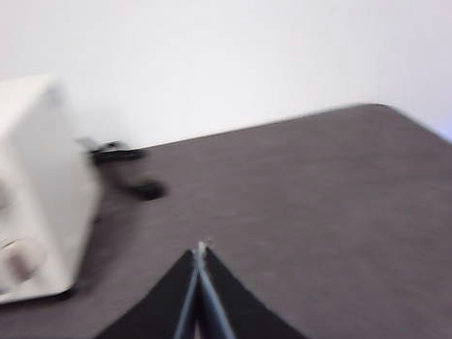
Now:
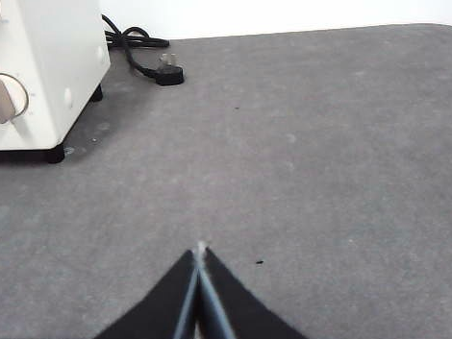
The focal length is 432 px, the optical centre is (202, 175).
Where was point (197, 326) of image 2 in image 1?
on the gripper
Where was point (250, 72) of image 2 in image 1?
[221, 176]
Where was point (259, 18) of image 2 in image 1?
[220, 120]
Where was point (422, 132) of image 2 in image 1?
[371, 224]
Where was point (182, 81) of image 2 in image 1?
[162, 194]
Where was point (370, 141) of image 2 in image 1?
[331, 240]
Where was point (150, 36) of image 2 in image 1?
[127, 147]
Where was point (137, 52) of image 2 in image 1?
[117, 165]
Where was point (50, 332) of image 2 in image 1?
out of view
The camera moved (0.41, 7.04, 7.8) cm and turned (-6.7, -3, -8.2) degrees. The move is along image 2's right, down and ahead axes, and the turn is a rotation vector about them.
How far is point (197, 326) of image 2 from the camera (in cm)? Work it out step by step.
Match in image 1: it moves with the camera, so can't triangulate
Estimated depth ≈ 12.0 cm
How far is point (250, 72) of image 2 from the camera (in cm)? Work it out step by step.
Match in image 1: (221, 176)
Lens distortion: small
Corrected for the turn = (221, 176) rotated by (6.7, 3, 8.2) degrees = (247, 130)
Shift in y = 130 − 72 = 58 px
Pixels from centre = 130 − 175 = -45 px
Depth = (focal length × move down − pixels from centre × move ahead) ÷ shift = (432 × 7.04 − (-45) × 7.8) ÷ 58 = (3041.28 − (-351)) ÷ 58 = 3392.28 ÷ 58 = 58.5 cm
